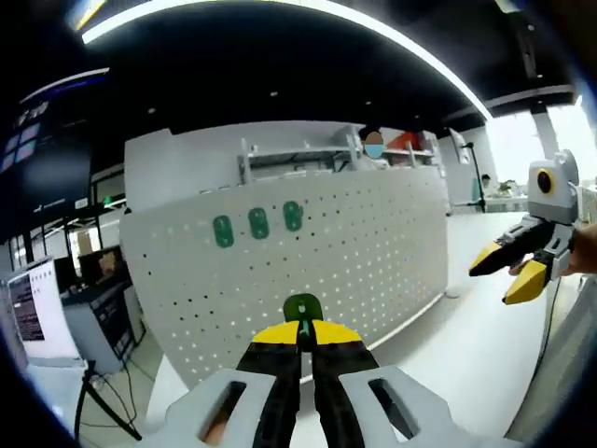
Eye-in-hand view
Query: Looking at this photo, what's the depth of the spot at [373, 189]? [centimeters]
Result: 35.0 centimeters or so.
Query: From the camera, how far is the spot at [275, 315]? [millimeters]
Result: 288 millimeters, roughly.
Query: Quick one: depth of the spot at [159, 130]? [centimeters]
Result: Roughly 199.9 centimeters from the viewpoint.
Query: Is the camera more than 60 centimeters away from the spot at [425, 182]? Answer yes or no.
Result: no
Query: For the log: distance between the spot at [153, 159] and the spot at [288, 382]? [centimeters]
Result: Straight line: 303.3 centimeters.
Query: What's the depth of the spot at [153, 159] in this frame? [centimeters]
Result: Its depth is about 205.2 centimeters.
